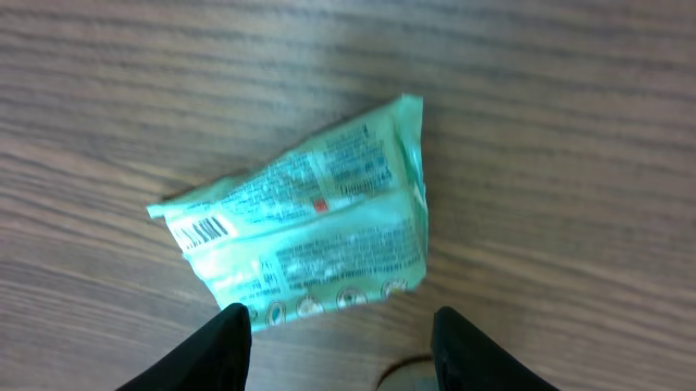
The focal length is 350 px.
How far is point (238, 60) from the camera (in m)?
0.146
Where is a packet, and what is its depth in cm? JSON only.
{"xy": [300, 235], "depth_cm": 14.7}
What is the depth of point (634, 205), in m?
0.160
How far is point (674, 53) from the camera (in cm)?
13.8
